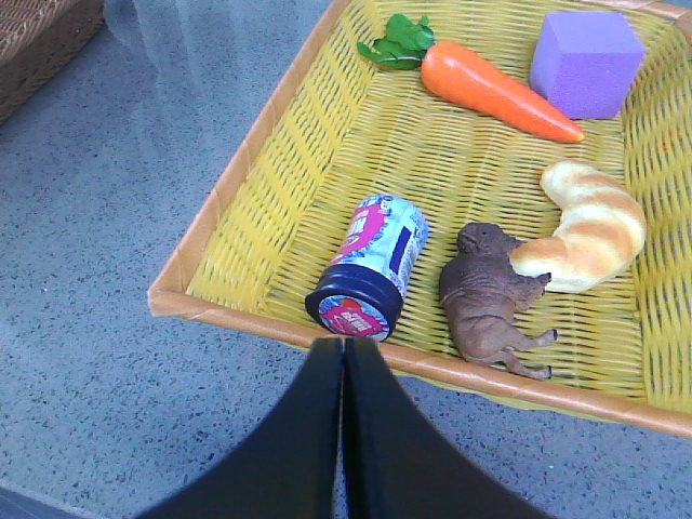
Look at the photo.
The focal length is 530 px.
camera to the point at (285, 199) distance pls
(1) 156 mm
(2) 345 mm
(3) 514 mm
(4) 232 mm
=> 2
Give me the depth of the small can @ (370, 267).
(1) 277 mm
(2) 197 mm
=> 1
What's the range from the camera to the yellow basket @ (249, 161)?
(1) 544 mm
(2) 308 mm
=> 2
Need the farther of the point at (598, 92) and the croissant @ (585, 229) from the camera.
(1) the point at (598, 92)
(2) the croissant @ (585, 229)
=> 1
